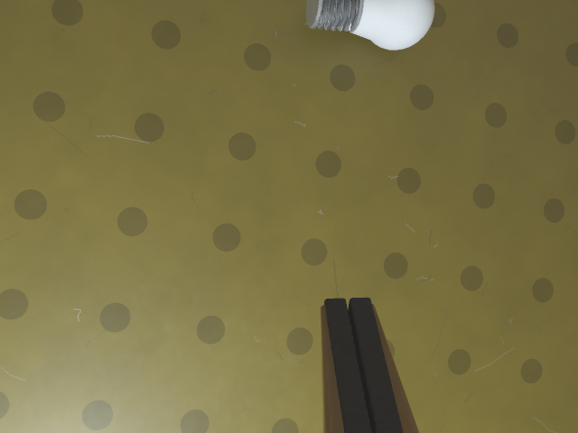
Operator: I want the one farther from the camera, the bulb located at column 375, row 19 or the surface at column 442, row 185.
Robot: the surface at column 442, row 185
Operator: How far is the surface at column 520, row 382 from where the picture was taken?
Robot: ~34.0 centimetres
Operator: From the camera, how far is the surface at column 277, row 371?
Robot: ~29.4 centimetres
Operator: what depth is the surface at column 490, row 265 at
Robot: ~33.4 centimetres
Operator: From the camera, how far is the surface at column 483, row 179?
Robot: ~33.4 centimetres
